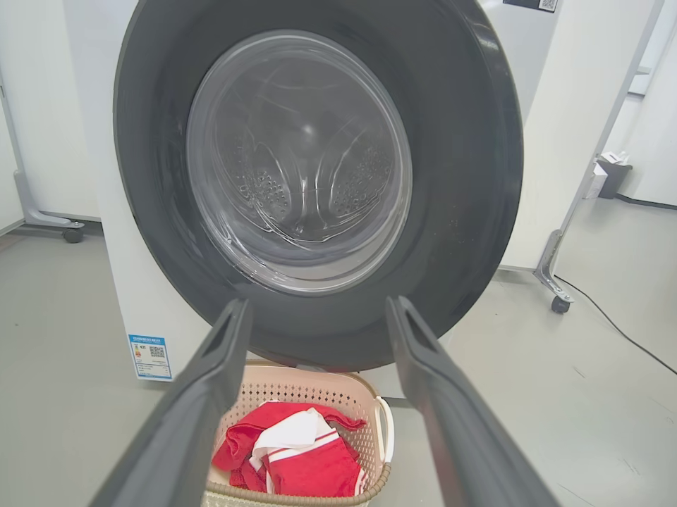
Where in the image do you see any clothes, and how far from the camera (in millimeters)? [300, 458], 420 millimetres
